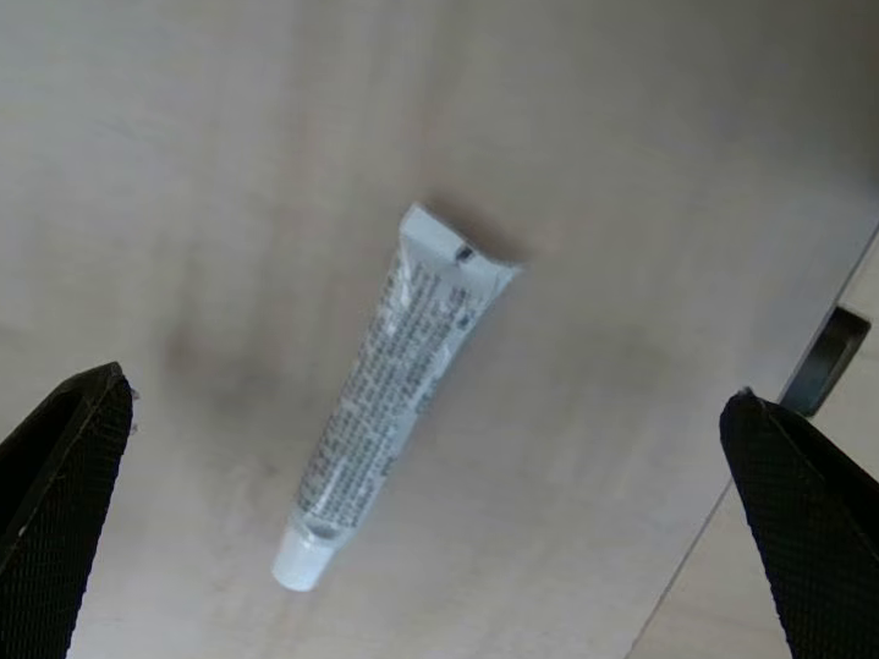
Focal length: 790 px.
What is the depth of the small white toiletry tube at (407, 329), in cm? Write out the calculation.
Physical span ≈ 5.9 cm
Opposite edges: (288, 519), (477, 219)
Span in pixels = √((477 − 288)² + (519 − 219)²) = 355 px
Depth = focal length × physical span / span in pixels = 790 × 5.9 / 355 = 13.1 cm
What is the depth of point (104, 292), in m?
0.126
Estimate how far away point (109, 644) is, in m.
0.160
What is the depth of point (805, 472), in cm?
10.1
